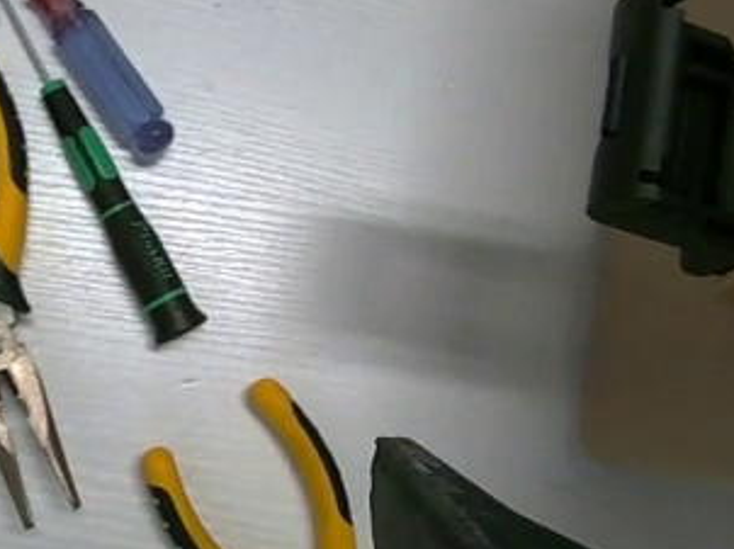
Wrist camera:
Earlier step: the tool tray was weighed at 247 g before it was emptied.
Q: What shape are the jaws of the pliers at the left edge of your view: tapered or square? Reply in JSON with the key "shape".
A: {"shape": "tapered"}
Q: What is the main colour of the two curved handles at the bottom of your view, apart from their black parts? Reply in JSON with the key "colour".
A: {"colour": "yellow"}
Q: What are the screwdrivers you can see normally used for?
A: Turning screws
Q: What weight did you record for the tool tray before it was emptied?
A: The tool tray weighed 247 g before it was emptied.
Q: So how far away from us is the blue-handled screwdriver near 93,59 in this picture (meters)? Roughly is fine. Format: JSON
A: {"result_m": 0.32}
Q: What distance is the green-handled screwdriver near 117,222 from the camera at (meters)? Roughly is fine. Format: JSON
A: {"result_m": 0.32}
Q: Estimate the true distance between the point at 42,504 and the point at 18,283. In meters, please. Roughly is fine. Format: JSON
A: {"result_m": 0.08}
